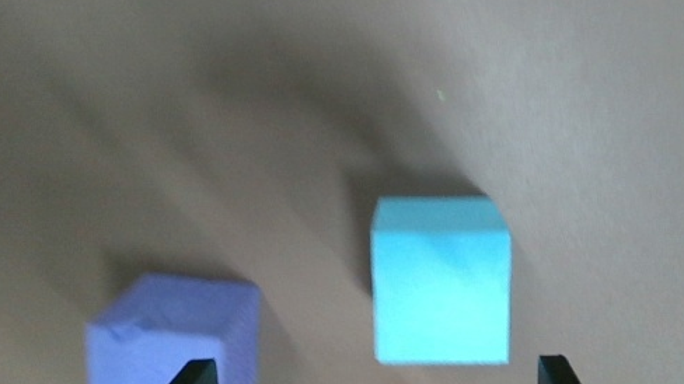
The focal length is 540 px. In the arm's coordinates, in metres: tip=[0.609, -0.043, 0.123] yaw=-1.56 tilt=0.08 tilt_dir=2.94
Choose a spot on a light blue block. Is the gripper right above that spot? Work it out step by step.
Light blue block: pixel (442, 248)
Going straight down, the gripper lands at: (390, 276)
Offset right in the picture ~ 0.022 m
Offset up in the picture ~ 0.012 m
Picture right, in the arm's axes = (cos(yaw), sin(yaw)) = (cos(-1.56), sin(-1.56)) = (0.011, -1.000)
Picture up, in the arm's axes = (-sin(yaw), cos(yaw)) = (1.000, 0.011)
Move = offset right * picture right + offset up * picture up = 0.022 * (0.011, -1.000) + 0.012 * (1.000, 0.011) = (0.012, -0.022) m
New position = tip + move = (0.609, -0.043) + (0.012, -0.022) = (0.621, -0.065) m
Distance to move = sqrt(0.012**2 + (-0.022)**2) = 0.025 m
Lined up (within 0.02 m)? 0.025 >= 0.02, so no
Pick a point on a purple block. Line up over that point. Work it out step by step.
Purple block: pixel (170, 321)
Going straight down, the gripper lands at: (390, 276)
Offset right in the picture ~ -0.104 m
Offset up in the picture ~ -0.029 m
Picture right, in the arm's axes = (cos(yaw), sin(yaw)) = (cos(-1.56), sin(-1.56)) = (0.011, -1.000)
Picture up, in the arm's axes = (-sin(yaw), cos(yaw)) = (1.000, 0.011)
Move = offset right * picture right + offset up * picture up = -0.104 * (0.011, -1.000) + (-0.029) * (1.000, 0.011) = (-0.030, 0.104) m
New position = tip + move = (0.609, -0.043) + (-0.030, 0.104) = (0.579, 0.061) m
Distance to move = sqrt((-0.030)**2 + 0.104**2) = 0.108 m
Lined up before moving (within 0.02 m)? 0.108 >= 0.02, so no
